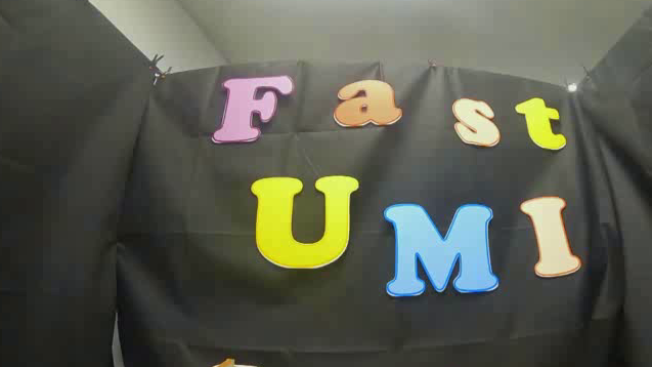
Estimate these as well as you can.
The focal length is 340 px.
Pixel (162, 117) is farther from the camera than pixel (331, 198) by 16.0 centimeters.
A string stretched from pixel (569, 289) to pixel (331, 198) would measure 80.3 centimeters.
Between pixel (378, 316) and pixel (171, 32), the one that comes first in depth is pixel (378, 316).
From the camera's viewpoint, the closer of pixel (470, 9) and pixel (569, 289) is pixel (569, 289).
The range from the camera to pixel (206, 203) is 95.3 centimeters.
